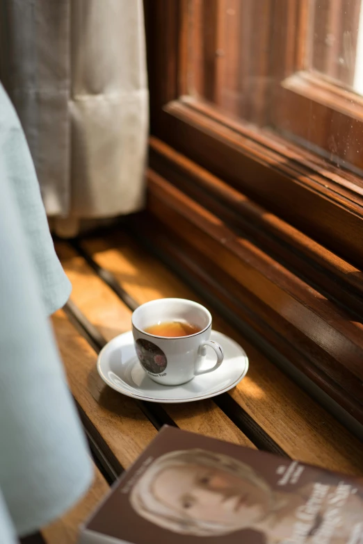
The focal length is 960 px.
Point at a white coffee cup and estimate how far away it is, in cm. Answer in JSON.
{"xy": [174, 349], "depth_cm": 88.4}
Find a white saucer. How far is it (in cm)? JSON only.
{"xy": [149, 390], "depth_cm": 90.9}
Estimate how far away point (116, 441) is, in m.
0.870
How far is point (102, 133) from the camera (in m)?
1.118
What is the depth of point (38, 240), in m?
0.836
